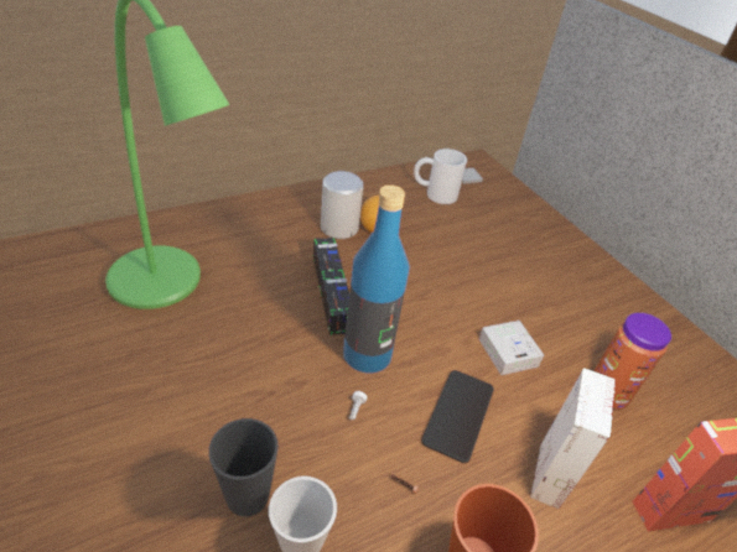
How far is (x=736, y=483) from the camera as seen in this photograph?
2.125ft

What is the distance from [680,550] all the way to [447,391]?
1.136ft

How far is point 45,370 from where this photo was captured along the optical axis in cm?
79.8

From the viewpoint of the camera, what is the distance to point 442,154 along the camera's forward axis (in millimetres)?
1202

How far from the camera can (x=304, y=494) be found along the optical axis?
0.647m

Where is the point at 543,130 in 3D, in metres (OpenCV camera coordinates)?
(0.441, -0.367, 1.411)

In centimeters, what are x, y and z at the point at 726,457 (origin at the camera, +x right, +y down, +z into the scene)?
(37.9, 19.2, 59.2)

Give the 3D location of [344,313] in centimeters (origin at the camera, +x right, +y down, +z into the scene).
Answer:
(-3.6, 5.9, 87.4)

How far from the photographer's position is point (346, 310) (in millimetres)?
881

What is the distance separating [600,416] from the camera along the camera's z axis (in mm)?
624

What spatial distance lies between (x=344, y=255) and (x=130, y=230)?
397mm

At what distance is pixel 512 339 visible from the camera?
0.892 metres

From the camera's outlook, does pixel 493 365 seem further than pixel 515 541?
Yes

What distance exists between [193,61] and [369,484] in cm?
54.2

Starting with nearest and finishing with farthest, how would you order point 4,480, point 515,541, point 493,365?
point 515,541 < point 4,480 < point 493,365

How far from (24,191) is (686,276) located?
7.623 feet

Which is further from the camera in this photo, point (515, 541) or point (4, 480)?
point (4, 480)

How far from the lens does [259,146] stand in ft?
8.810

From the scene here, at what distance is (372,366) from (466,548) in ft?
1.053

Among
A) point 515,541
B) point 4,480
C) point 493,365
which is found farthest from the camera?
point 493,365

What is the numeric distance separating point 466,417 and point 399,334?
0.593 feet

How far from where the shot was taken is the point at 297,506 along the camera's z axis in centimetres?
65.8

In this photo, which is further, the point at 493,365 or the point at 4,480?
the point at 493,365
